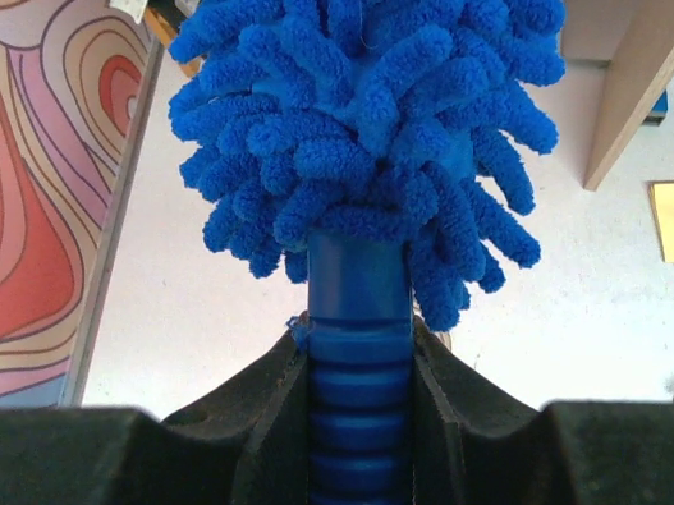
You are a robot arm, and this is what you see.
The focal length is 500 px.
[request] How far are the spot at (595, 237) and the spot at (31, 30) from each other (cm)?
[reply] Approx. 58.6 cm
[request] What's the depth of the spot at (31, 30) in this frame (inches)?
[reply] Approx. 20.2 in
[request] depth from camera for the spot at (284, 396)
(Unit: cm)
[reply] Approx. 8.5 cm
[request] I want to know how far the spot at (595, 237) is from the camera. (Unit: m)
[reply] Approx. 0.465 m
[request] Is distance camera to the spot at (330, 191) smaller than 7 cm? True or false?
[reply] False
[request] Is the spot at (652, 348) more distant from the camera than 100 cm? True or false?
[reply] False
